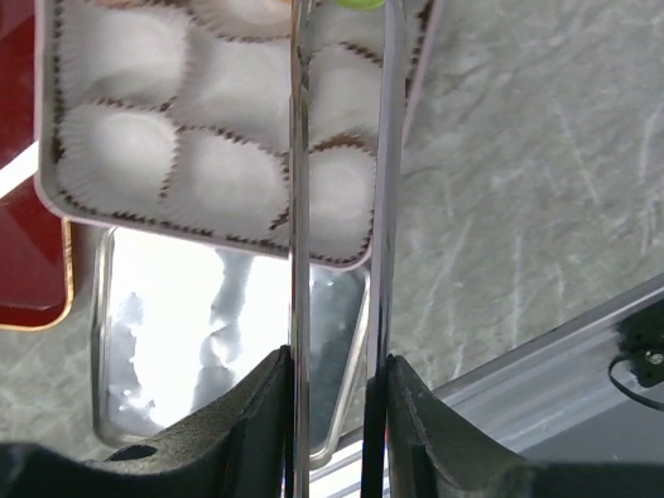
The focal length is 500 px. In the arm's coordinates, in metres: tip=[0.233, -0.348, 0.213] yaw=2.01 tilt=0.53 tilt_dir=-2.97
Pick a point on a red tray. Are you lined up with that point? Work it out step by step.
Red tray: at (15, 278)
Spot straight below the gripper: (313, 233)
Gap right in the image: about -0.196 m
Gap up in the image: about -0.033 m
Image right, in the arm's axes = (cos(yaw), sin(yaw)) = (cos(2.01), sin(2.01)) = (-0.425, 0.905)
Image up, in the arm's axes = (-sin(yaw), cos(yaw)) = (-0.905, -0.425)
Move = gap right * image right + gap up * image up = -0.196 * (-0.425, 0.905) + (-0.033) * (-0.905, -0.425) = (0.113, -0.163) m
New position = tip + move = (0.233, -0.348) + (0.113, -0.163) = (0.346, -0.511) m
Length of the move = sqrt(0.113^2 + (-0.163)^2) = 0.198 m
Lined up (within 0.02 m)? 0.198 >= 0.02, so no
